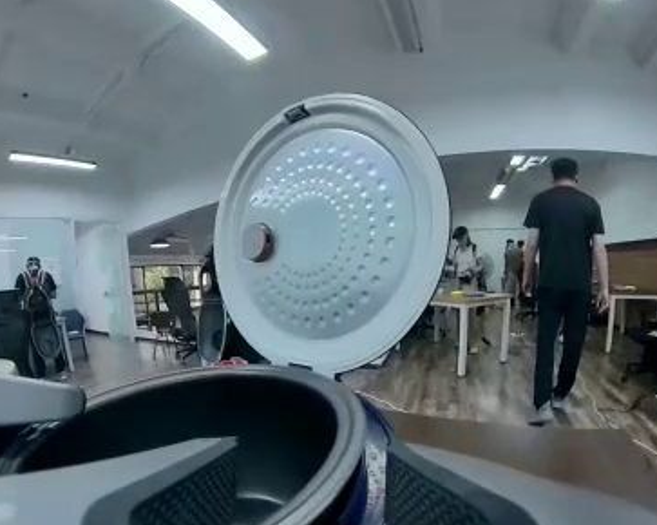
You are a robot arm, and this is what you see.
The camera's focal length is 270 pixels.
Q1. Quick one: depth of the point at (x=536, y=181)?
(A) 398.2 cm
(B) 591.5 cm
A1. A

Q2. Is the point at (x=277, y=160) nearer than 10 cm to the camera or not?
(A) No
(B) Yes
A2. A

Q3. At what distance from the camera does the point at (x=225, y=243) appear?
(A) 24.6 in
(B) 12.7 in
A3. B

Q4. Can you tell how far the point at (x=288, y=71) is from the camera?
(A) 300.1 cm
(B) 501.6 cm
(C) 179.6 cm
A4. A

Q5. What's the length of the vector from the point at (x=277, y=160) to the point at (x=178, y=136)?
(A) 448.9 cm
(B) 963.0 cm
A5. A

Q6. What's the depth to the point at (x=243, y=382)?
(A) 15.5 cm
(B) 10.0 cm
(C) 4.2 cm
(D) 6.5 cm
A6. A

